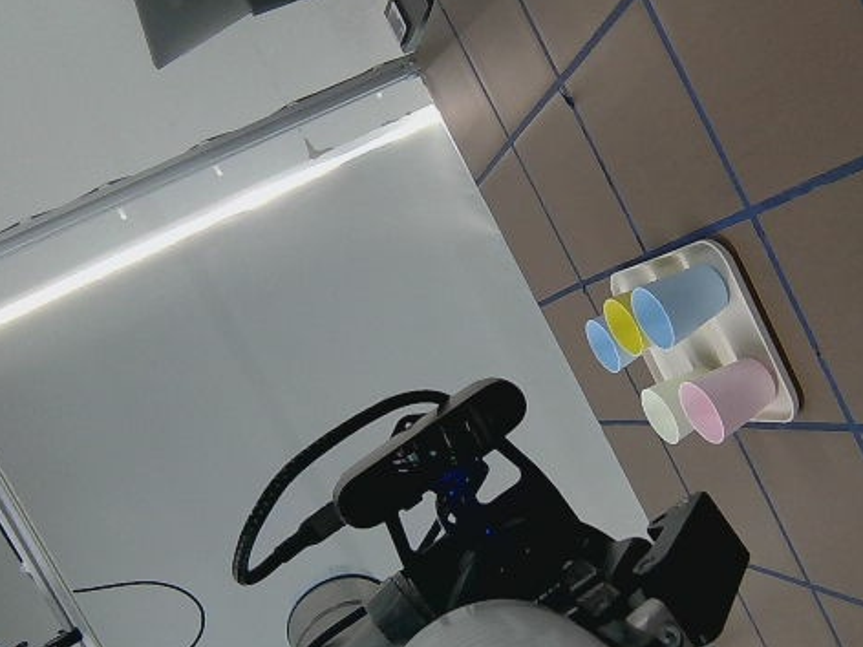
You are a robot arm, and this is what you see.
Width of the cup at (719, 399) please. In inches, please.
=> Close to 2.5 inches.
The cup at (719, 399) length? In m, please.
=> Best guess, 0.100 meters.
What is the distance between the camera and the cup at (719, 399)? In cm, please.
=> It's roughly 90.0 centimeters from the lens.
